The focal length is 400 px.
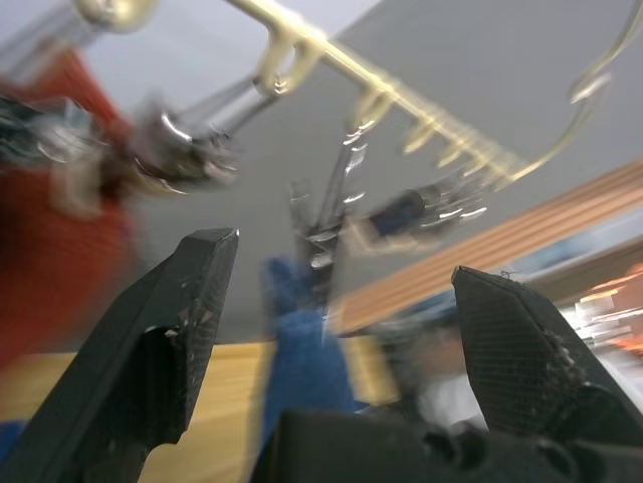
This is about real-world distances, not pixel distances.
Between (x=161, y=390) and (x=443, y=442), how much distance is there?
0.047 m

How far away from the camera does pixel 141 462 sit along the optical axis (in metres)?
0.068

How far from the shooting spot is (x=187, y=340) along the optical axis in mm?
65

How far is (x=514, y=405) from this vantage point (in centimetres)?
7.6

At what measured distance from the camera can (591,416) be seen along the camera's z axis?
0.063 m

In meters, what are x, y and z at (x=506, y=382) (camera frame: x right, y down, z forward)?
(0.038, 0.029, 0.079)

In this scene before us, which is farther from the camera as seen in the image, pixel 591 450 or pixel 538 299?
pixel 538 299

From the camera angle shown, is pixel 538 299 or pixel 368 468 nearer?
pixel 368 468

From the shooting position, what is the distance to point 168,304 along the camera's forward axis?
6.7cm

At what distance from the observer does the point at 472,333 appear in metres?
0.098

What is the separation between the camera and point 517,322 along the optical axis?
0.259ft

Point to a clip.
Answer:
(322, 242)

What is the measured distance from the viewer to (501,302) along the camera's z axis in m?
0.085

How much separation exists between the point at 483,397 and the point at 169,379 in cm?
6.7

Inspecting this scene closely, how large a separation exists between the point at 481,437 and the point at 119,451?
0.056 meters

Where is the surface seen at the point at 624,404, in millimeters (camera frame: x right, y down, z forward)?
(48, 25, 61)

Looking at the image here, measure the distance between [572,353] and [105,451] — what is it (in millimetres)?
79
